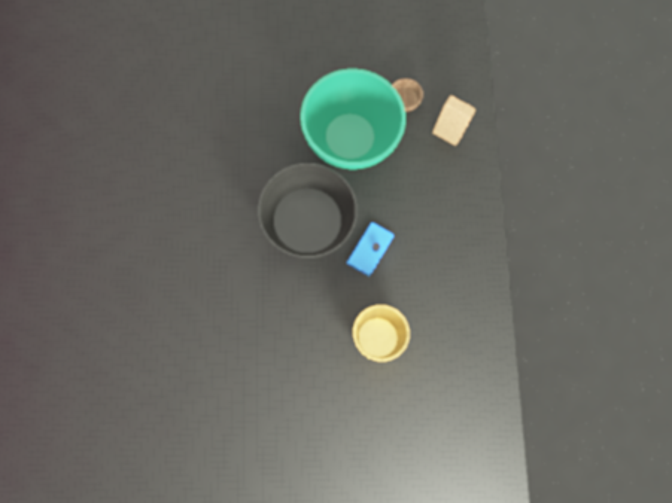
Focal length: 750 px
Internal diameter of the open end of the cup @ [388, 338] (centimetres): 7
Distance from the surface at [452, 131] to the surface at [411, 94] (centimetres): 10
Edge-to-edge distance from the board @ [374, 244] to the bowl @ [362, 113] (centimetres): 9
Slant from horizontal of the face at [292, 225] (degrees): 0
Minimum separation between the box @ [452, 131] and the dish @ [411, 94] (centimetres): 4
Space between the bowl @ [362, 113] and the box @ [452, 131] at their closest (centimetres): 6
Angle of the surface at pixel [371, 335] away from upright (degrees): 90
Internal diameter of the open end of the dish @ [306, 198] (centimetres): 14
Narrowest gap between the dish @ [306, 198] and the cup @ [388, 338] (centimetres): 10
